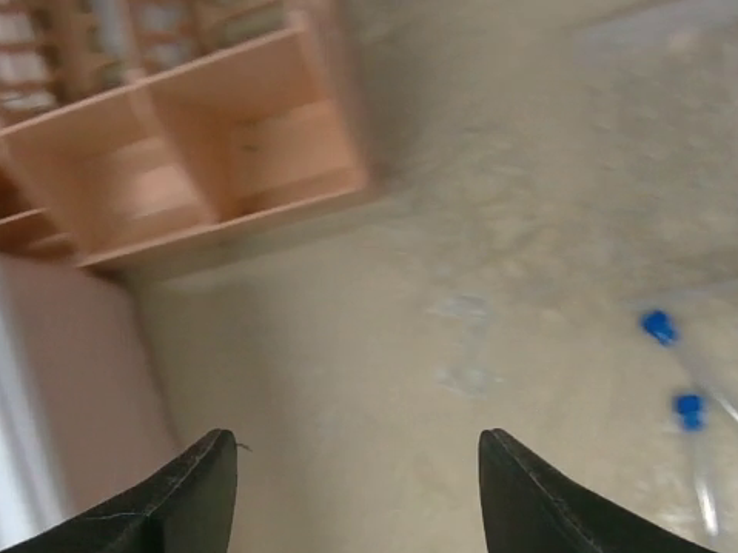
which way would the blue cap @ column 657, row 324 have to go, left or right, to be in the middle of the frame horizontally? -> left
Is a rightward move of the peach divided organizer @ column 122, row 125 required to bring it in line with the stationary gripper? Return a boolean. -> True
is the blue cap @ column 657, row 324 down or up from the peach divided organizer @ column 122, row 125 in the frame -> down
